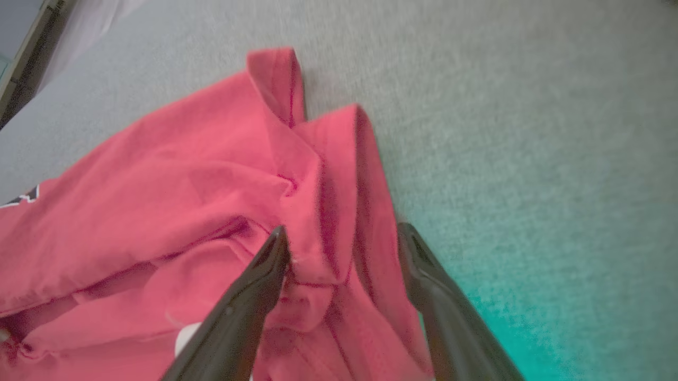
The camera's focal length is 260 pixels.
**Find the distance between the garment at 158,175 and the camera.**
12.7 cm

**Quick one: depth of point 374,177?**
10.3 cm

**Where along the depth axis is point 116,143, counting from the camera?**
14.8 cm

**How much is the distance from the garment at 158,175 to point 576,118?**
17.5 cm

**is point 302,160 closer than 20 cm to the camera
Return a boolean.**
true

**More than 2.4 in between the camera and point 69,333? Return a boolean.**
true

